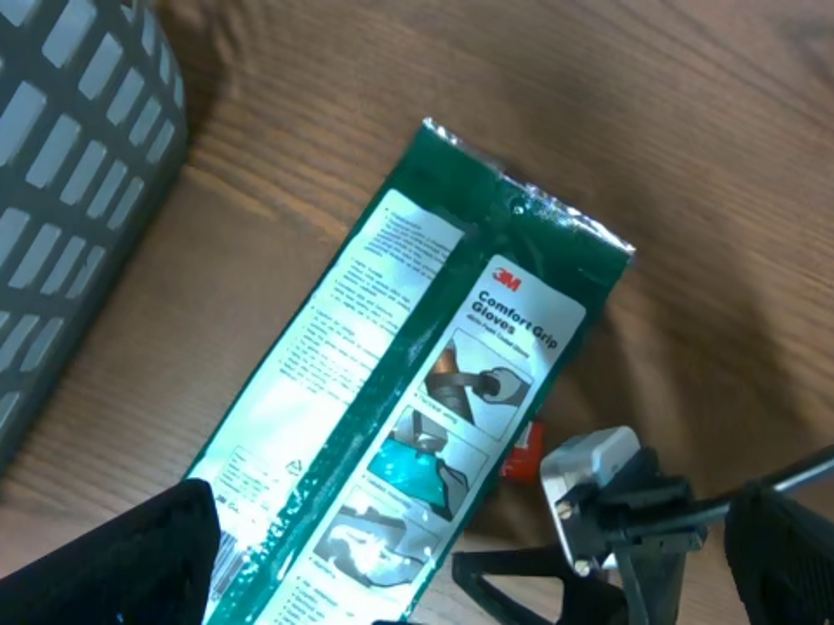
In the wrist camera image, the vertical offset of the grey plastic lattice basket located at column 49, row 120 from the gripper's pointing line is 1.9in up.
Only counting the approach direction, the grey plastic lattice basket located at column 49, row 120 is forward of the fingertip plane by 5.2in.
The side offset from the fingertips to the grey plastic lattice basket located at column 49, row 120 works out to 5.7in to the left.
